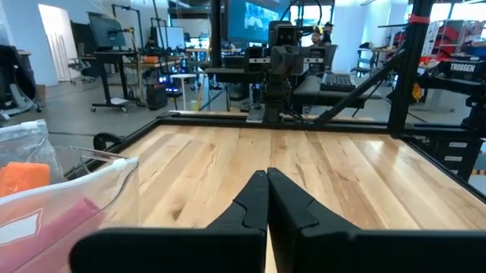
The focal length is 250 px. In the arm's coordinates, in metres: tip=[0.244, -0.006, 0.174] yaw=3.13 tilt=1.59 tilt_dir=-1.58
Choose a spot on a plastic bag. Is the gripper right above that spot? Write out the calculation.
Plastic bag: pixel (26, 147)
Spot straight below the gripper: below the image
Offset right in the image ≈ -0.292 m
Offset up in the image ≈ 0.193 m
Image right, in the arm's axes = (cos(yaw), sin(yaw)) = (cos(3.13), sin(3.13)) = (-1.000, 0.012)
Image up, in the arm's axes = (-sin(yaw), cos(yaw)) = (-0.012, -1.000)
Move = offset right * image right + offset up * image up = -0.292 * (-1.000, 0.012) + 0.193 * (-0.012, -1.000) = (0.290, -0.197) m
New position = tip + move = (0.244, -0.006) + (0.290, -0.197) = (0.534, -0.203) m
Length of the move = sqrt(0.290^2 + (-0.197)^2) = 0.351 m
Lined up (within 0.02 m)? 0.351 >= 0.02, so no
